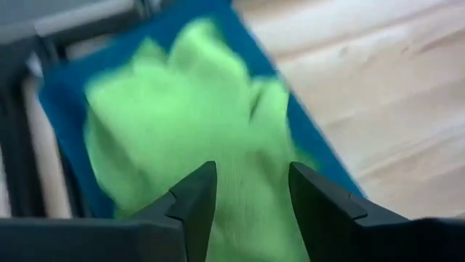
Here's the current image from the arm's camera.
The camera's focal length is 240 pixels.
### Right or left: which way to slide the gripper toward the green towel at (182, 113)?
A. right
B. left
B

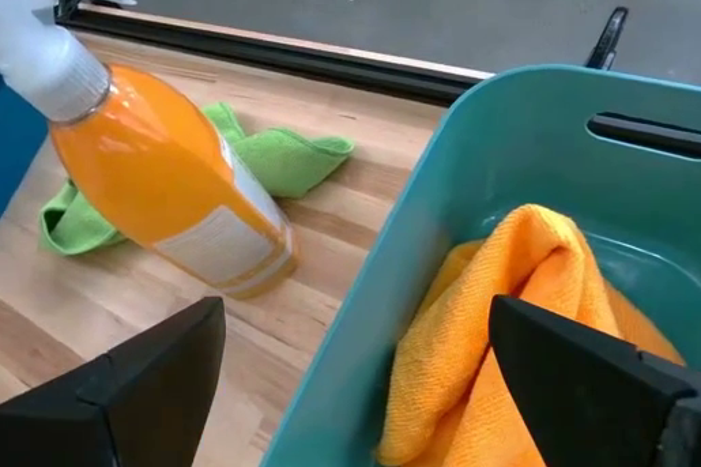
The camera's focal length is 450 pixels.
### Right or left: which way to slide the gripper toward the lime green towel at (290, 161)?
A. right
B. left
B

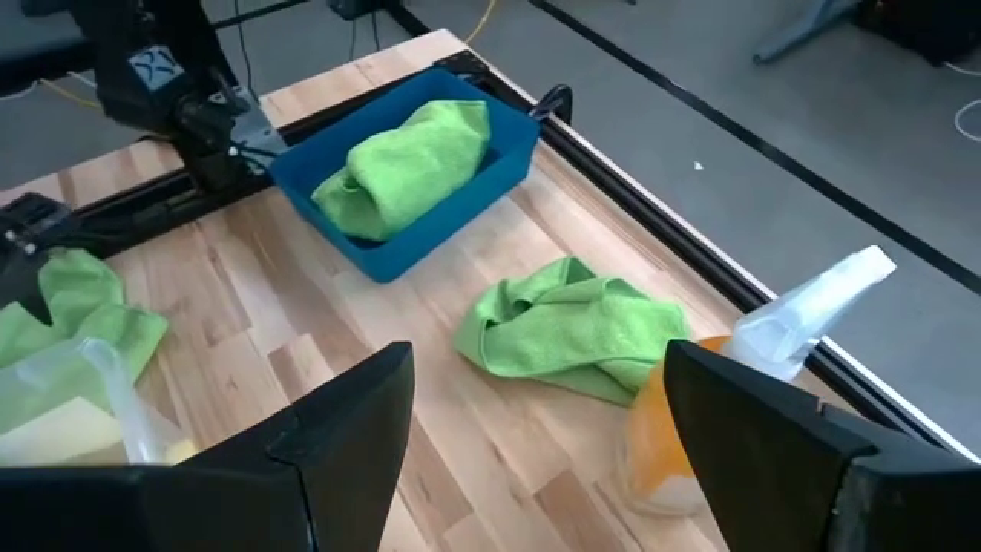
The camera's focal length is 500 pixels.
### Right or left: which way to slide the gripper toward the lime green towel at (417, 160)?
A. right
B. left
B

